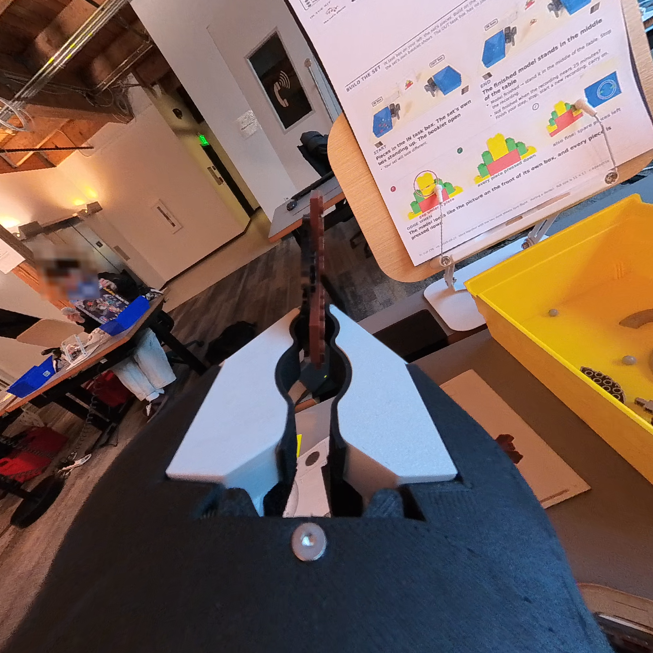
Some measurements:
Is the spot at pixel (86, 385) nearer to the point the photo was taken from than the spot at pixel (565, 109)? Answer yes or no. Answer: no
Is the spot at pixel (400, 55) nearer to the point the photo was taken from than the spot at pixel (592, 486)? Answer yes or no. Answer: no
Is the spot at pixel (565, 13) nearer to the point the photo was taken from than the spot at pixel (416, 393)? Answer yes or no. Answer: no
